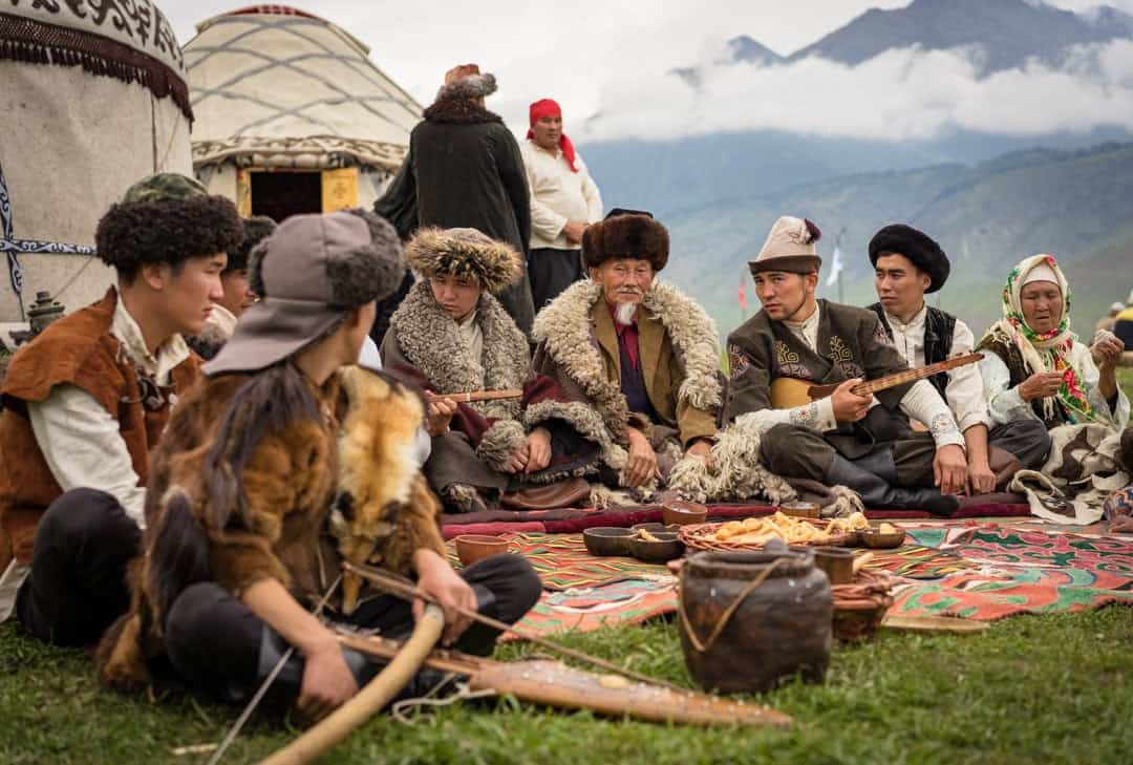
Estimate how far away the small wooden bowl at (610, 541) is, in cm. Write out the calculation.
Opposite edges: (583, 541), (631, 541)
Real size ≈ 16.2 cm
Apparent size = 631 - 583 = 48 px
Focal length ≈ 1200 px
Depth = focal length × real size / apparent size = 1200 × 16.2 / 48 = 405.0 cm
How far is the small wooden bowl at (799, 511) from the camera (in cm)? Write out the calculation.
Opposite edges: (778, 507), (820, 511)
Real size ≈ 15.6 cm
Apparent size = √((820 - 778)² + (511 - 507)²) = 42 px
Depth = focal length × real size / apparent size = 1200 × 15.6 / 42 = 445.7 cm
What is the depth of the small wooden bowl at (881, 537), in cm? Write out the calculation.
Opposite edges: (856, 534), (905, 534)
Real size ≈ 16.6 cm
Apparent size = 905 - 856 = 49 px
Depth = focal length × real size / apparent size = 1200 × 16.6 / 49 = 406.5 cm
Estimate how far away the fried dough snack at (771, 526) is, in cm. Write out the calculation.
Opposite edges: (713, 532), (846, 530)
Real size ≈ 41.8 cm
Apparent size = √((846 - 713)² + (532 - 530)²) = 133 px
Depth = focal length × real size / apparent size = 1200 × 41.8 / 133 = 377.1 cm
